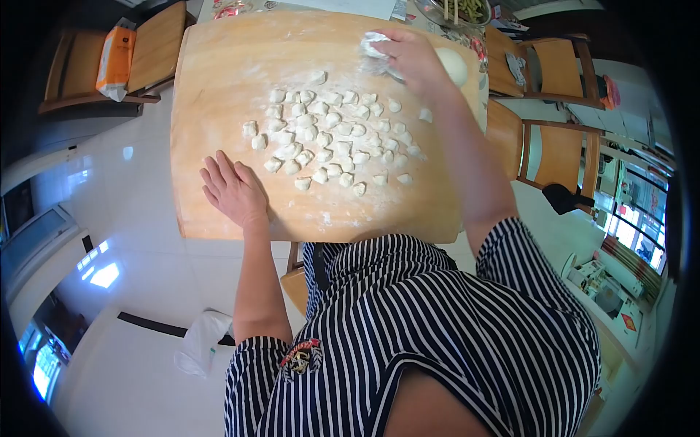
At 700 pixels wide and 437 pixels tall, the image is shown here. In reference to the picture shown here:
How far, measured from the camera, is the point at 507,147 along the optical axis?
81.2cm

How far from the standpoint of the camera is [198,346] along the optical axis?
0.99 meters

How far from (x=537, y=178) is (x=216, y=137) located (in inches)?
51.84

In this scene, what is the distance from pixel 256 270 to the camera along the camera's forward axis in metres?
0.34

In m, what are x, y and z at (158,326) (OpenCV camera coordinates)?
(-1.307, 0.723, 1.077)

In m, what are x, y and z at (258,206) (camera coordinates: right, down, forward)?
(-0.158, -0.036, 0.407)

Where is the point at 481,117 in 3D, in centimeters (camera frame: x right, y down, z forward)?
(37.8, -29.1, 46.1)

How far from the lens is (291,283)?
3.089ft

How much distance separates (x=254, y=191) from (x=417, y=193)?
1.134 feet

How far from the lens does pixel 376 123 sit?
0.41m

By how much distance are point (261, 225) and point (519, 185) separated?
3.797 ft

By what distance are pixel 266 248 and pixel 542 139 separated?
1.27 m

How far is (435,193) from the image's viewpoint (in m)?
0.48

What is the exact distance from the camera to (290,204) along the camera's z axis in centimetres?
45.4

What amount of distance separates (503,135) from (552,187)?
0.36 metres

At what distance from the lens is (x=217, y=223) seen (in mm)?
454

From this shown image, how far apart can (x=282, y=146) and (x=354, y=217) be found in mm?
213

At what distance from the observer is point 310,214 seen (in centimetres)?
47.0
